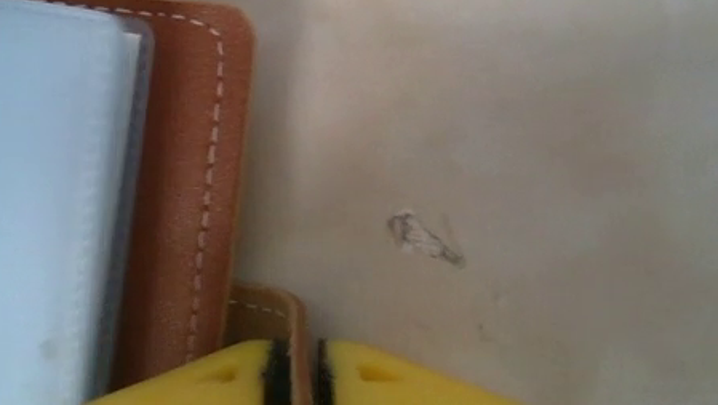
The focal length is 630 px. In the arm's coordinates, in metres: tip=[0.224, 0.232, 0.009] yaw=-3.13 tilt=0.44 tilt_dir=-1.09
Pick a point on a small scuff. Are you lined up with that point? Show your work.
Small scuff: pixel (411, 234)
Spot straight below the gripper: (300, 371)
Error right in the picture ~ 0.016 m
Error up in the picture ~ 0.021 m
Picture right, in the arm's axes = (cos(yaw), sin(yaw)) = (cos(-3.13), sin(-3.13)) = (-1.000, -0.012)
Picture up, in the arm's axes = (-sin(yaw), cos(yaw)) = (0.012, -1.000)
Move = error right * picture right + error up * picture up = 0.016 * (-1.000, -0.012) + 0.021 * (0.012, -1.000) = (-0.016, -0.021) m
Target = tip + move = (0.224, 0.232) + (-0.016, -0.021) = (0.208, 0.211) m
Length of the move = sqrt((-0.016)**2 + (-0.021)**2) = 0.026 m
Lined up (within 0.02 m)? 0.026 >= 0.02, so no
